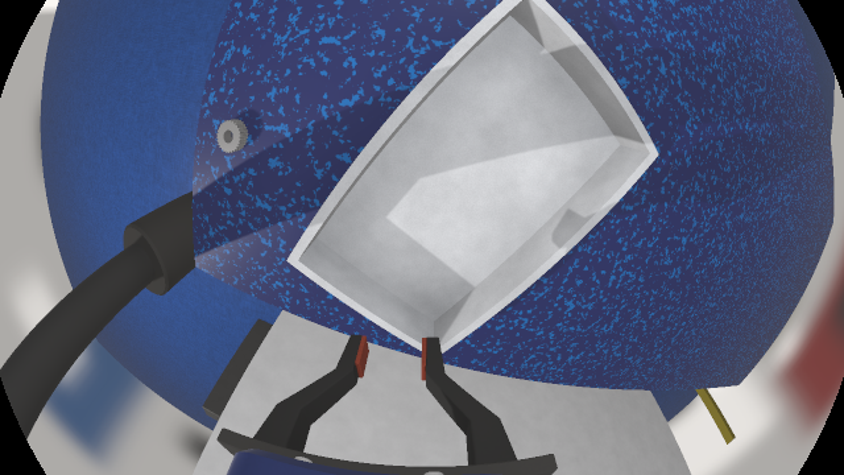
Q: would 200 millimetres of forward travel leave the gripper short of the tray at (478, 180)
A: No
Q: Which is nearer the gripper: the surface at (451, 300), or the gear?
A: The surface at (451, 300)
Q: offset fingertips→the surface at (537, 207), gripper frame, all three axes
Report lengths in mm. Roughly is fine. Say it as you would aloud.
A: Right eighty-eight millimetres; up forty-one millimetres; forward eighty millimetres
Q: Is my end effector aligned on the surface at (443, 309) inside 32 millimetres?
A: No
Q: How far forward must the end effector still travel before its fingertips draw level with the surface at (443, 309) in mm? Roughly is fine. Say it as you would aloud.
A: Eighty-three millimetres
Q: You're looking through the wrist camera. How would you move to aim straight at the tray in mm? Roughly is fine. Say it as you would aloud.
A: Right forty-six millimetres; up fifty-eight millimetres
